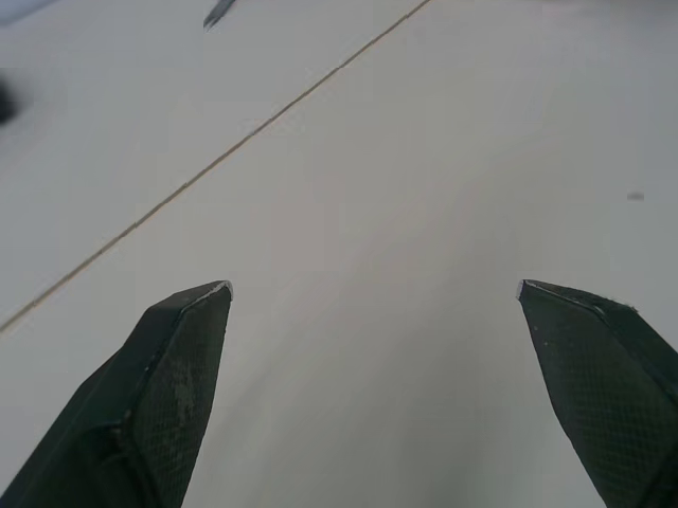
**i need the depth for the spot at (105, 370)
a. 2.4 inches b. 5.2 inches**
a.

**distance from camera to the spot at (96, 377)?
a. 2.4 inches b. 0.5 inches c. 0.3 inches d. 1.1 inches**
a.

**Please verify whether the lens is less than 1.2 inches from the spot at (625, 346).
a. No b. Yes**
a.

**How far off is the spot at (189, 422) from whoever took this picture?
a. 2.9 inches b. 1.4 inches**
a.

